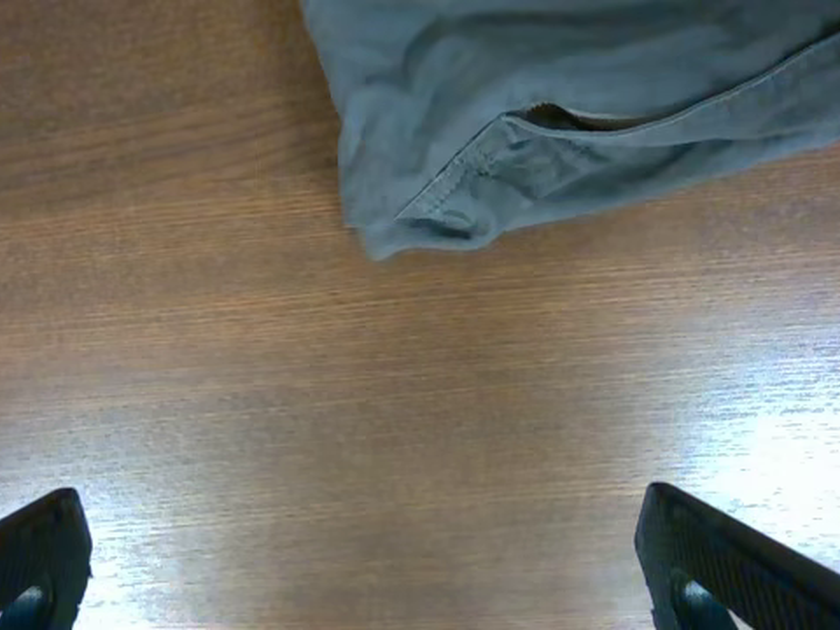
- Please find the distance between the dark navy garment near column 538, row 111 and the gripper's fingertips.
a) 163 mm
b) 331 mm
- a
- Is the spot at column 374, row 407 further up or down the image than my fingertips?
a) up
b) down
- a
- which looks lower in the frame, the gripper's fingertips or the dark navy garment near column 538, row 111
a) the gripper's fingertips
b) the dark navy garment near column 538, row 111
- a
